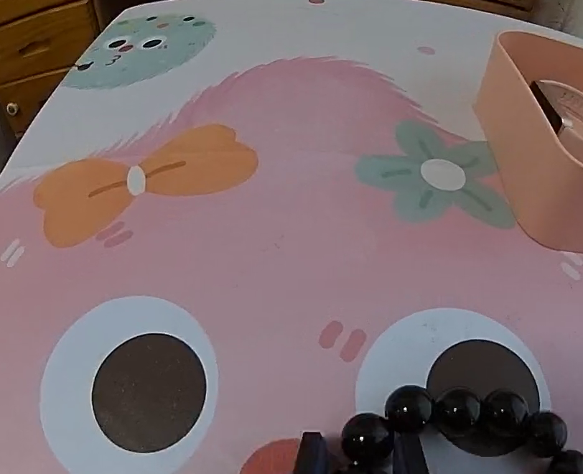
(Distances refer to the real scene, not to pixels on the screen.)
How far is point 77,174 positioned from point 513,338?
0.688ft

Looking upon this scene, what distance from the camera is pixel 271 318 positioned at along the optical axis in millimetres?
149

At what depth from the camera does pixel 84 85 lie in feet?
0.858

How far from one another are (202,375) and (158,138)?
13.0 cm

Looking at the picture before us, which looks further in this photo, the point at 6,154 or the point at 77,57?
the point at 6,154

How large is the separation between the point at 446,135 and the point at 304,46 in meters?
0.119

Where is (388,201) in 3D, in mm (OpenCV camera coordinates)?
(40, -16, 183)

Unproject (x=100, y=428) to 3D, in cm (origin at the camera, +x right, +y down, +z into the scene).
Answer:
(-6.5, 5.9, 12.6)

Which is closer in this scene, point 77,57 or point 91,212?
point 91,212

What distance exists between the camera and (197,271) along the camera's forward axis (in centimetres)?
16.3

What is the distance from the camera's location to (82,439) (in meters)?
0.124

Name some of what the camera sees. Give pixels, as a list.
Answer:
- black bead bracelet (498, 415)

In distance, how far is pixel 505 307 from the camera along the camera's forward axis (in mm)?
149

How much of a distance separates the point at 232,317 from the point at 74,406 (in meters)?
0.065

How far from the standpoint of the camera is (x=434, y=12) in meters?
0.328

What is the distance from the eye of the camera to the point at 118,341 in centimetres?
14.6

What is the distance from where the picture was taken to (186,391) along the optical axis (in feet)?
0.439
